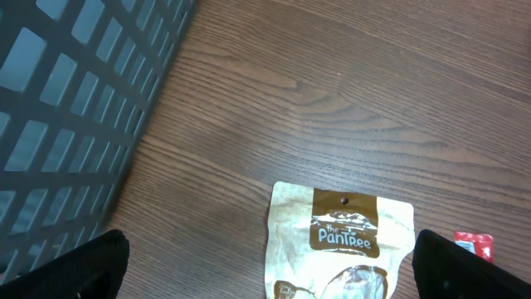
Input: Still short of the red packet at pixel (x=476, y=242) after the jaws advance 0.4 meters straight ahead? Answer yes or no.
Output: no
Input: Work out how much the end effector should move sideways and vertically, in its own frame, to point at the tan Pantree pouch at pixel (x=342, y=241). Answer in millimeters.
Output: 81 millimeters right / 138 millimeters down
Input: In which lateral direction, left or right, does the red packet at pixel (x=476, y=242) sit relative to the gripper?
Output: right
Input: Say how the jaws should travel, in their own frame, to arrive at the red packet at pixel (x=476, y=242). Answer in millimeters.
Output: 235 millimeters right / 150 millimeters down / 152 millimeters forward
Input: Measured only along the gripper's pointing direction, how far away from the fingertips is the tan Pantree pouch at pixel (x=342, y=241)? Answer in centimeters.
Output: 14.2 centimeters
